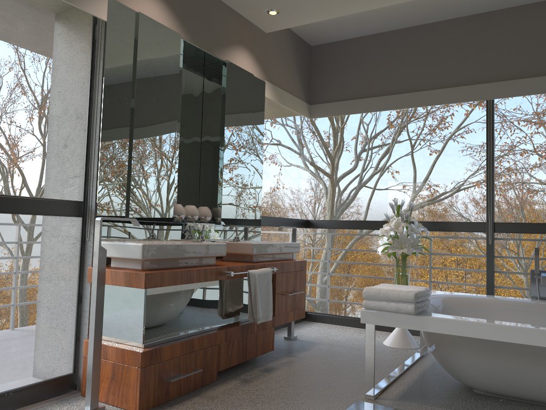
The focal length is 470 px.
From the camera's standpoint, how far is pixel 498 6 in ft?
13.8

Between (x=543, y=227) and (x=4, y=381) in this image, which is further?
(x=4, y=381)

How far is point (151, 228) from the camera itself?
3.11m

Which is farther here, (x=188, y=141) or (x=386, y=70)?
(x=386, y=70)

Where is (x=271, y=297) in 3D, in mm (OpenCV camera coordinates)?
(-9, 682, 3337)

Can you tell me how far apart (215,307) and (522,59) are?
3.39 metres

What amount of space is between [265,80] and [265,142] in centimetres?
225

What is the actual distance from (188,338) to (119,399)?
1.56ft

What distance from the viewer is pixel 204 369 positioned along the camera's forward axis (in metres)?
2.84

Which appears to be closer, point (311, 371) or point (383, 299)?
point (383, 299)

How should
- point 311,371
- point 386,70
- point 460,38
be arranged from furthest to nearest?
point 386,70 > point 460,38 > point 311,371

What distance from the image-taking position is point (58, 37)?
23.1ft

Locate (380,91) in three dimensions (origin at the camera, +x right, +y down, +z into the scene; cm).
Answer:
(109, -110, 478)

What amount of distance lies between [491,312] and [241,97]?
8.40 feet

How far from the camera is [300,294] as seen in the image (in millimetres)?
3924

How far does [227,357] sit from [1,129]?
2080 centimetres

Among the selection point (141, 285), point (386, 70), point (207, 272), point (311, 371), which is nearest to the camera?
point (141, 285)

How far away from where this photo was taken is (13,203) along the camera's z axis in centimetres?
240

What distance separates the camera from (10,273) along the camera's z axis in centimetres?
669

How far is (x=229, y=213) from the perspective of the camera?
12.5 feet

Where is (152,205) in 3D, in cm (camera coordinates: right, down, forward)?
(-79, 4, 309)

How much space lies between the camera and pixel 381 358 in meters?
3.61

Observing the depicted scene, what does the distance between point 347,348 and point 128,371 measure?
6.65 ft
